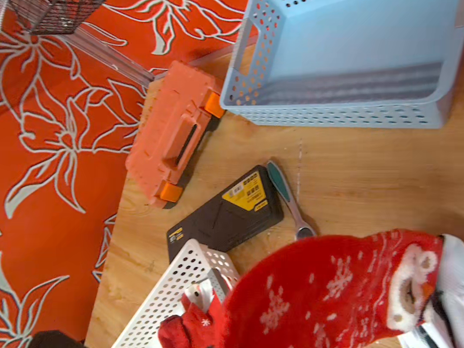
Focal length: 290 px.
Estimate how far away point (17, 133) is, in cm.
68.1
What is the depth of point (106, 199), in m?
0.839
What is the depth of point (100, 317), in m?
0.744
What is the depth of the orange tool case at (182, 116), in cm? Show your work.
Actual size ~ 25.9 cm
Edge pixels: (144, 193), (205, 72)
Size in pixels = sqrt((205 - 144)**2 + (193 - 72)**2) = 136 px
Depth = focal length * actual size / size in pixels = 290 * 25.9 / 136 = 55.2 cm
